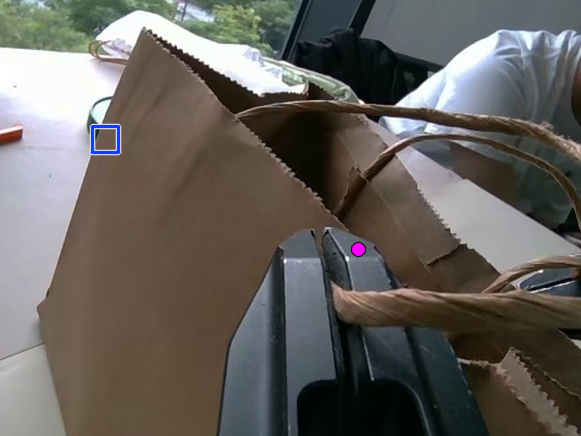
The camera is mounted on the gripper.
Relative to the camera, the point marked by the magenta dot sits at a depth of 8.5 cm.
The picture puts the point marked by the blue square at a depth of 18.0 cm.
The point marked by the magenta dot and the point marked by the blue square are 13.0 cm apart.
